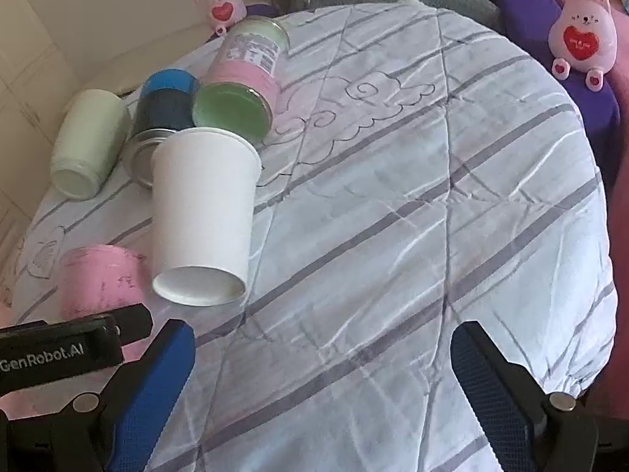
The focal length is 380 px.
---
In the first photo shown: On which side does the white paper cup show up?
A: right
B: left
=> B
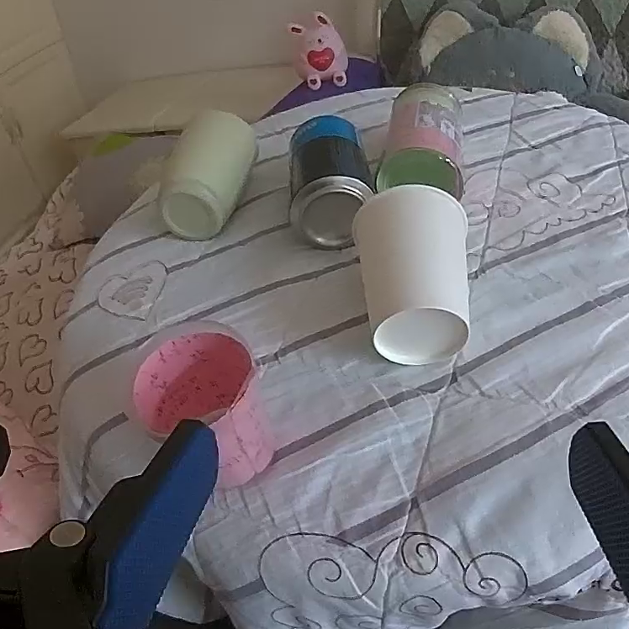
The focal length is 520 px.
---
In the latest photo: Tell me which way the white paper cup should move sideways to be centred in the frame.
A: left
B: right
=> A
